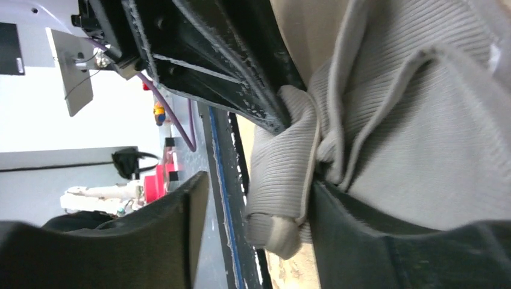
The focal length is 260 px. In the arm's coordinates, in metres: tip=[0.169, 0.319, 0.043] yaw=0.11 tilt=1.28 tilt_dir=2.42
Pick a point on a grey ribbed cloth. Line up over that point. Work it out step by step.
Grey ribbed cloth: pixel (403, 108)
Where the gripper would land: (306, 171)
Gap right in the image ≈ 0.064 m
Gap up in the image ≈ 0.036 m
Image right, in the arm's axes = (cos(yaw), sin(yaw)) = (cos(0.11), sin(0.11)) = (0.994, 0.110)
Image up, in the arm's axes = (-sin(yaw), cos(yaw)) = (-0.110, 0.994)
Move = gap right * image right + gap up * image up = 0.064 * (0.994, 0.110) + 0.036 * (-0.110, 0.994) = (0.060, 0.043) m
New position = tip + move = (0.169, 0.319) + (0.060, 0.043) = (0.229, 0.362) m
Length of the move = sqrt(0.060^2 + 0.043^2) = 0.074 m
Lined up before moving (within 0.02 m)? 0.074 >= 0.02, so no
